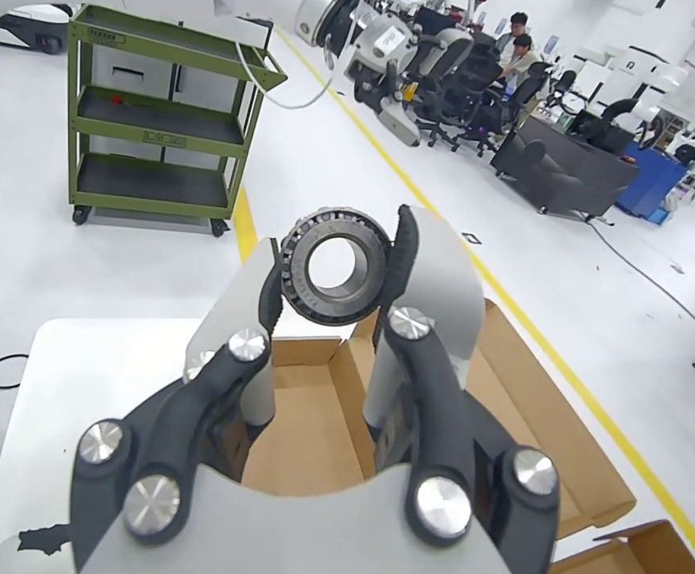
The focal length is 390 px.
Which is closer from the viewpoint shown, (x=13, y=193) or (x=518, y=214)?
(x=13, y=193)

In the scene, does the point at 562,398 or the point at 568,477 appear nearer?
the point at 568,477

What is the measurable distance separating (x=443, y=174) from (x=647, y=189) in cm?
245.6

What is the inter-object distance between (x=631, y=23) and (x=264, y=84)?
5.855 meters

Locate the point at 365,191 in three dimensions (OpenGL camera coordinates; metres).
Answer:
(0.105, 0.616, -2.471)

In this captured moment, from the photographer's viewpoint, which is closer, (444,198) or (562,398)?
(562,398)

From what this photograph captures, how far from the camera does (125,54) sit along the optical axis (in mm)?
1316

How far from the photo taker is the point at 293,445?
0.542 metres

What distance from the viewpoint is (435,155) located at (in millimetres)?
3487

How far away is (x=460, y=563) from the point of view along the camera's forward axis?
0.188ft

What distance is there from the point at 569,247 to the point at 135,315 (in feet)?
10.107

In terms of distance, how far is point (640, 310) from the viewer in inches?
107.28

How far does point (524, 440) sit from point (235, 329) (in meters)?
0.558

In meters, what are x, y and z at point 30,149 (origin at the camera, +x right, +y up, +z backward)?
(-1.483, 0.629, -1.595)

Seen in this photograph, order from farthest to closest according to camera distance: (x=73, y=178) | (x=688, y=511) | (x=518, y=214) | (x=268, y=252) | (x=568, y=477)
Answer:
(x=518, y=214), (x=688, y=511), (x=73, y=178), (x=568, y=477), (x=268, y=252)

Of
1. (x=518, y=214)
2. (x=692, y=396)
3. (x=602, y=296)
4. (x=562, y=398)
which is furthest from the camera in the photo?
(x=518, y=214)

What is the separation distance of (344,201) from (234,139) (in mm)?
941

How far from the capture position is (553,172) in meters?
3.138

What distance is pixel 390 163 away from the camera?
9.713 ft

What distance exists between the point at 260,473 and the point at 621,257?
147.22 inches

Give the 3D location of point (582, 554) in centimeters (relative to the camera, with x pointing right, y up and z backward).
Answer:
(22.0, -25.2, -38.8)

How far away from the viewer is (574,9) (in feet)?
16.532

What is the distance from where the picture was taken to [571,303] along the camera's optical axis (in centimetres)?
245.8
